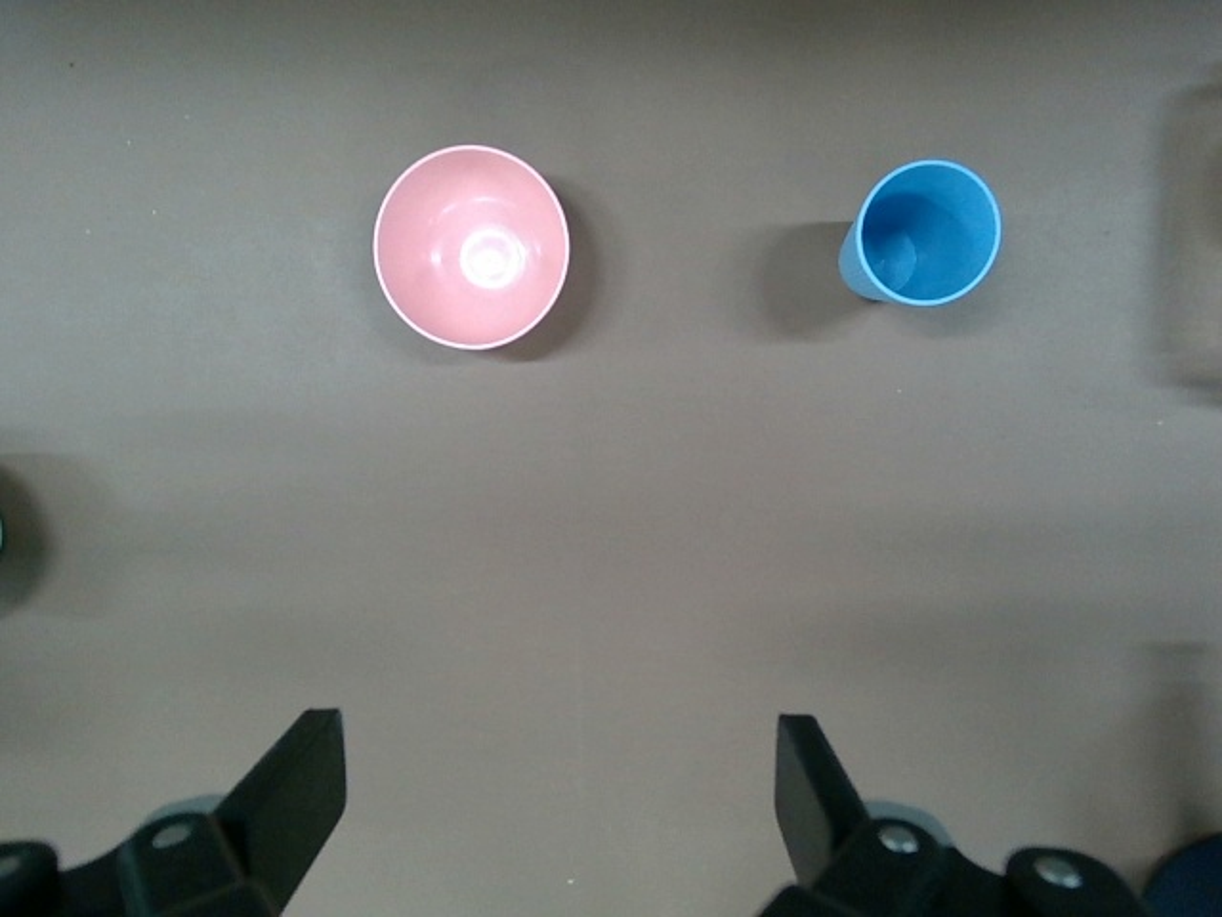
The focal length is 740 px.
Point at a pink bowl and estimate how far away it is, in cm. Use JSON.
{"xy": [472, 230], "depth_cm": 53.7}
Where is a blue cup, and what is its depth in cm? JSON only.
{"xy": [923, 239], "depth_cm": 51.1}
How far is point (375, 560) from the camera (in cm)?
58.4
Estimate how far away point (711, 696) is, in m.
0.579
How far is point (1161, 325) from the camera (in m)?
0.522
